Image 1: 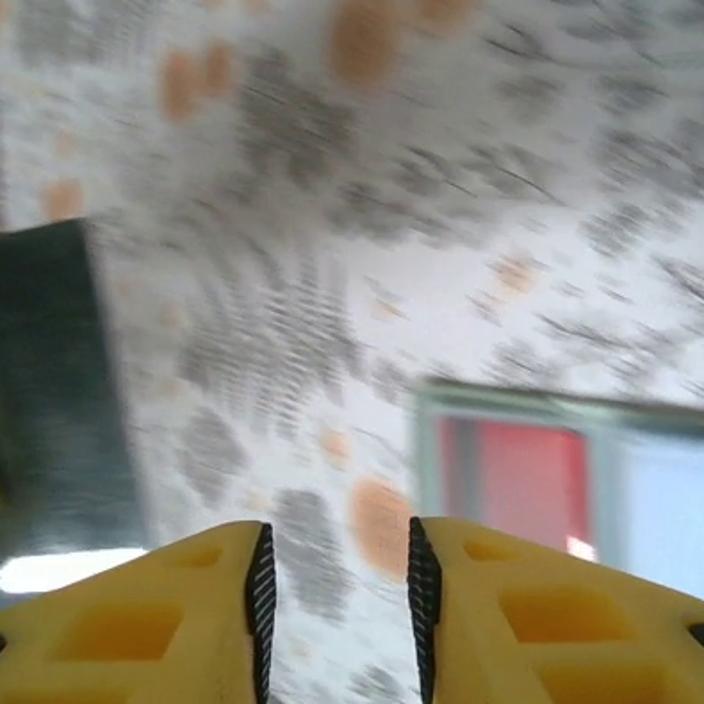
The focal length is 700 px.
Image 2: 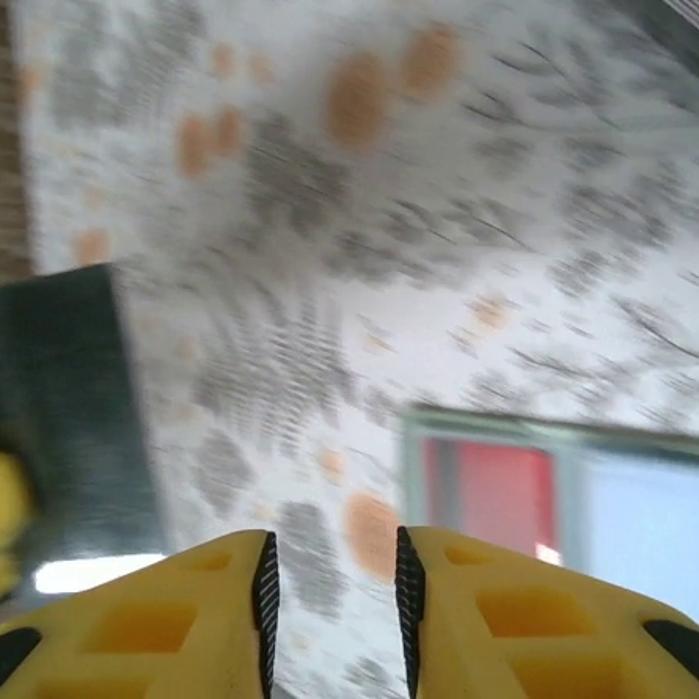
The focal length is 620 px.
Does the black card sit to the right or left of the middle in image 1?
left
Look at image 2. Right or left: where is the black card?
left
